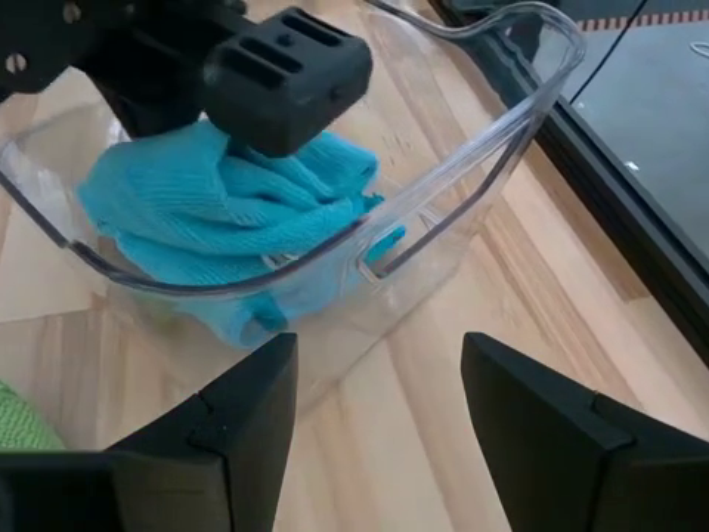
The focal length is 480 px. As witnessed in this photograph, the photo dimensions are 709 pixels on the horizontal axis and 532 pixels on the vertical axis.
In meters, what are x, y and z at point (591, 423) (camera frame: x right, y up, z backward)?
(0.032, -0.022, -0.066)

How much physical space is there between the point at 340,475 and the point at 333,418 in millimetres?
21

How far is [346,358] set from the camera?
19.9 cm

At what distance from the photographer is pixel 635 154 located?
169.1 centimetres

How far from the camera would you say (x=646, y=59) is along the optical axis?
2142 mm

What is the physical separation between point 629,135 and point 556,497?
2.016 meters

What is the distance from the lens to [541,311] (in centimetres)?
22.1

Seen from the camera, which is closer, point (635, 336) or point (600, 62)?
point (635, 336)

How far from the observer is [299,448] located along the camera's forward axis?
17.5 cm

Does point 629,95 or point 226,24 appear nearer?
point 226,24

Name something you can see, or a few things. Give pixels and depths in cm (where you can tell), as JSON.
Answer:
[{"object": "sky blue towel", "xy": [228, 207], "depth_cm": 15.1}, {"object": "clear plastic tub", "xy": [466, 163]}]

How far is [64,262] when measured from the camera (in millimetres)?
217

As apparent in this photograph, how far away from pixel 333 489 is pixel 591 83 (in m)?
2.218

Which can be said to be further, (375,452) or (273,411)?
(375,452)

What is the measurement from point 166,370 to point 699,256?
0.239 metres

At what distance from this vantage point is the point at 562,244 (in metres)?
0.247

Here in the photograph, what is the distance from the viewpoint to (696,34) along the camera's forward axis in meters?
2.339

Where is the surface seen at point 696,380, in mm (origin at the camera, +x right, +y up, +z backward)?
(143, -48, -202)
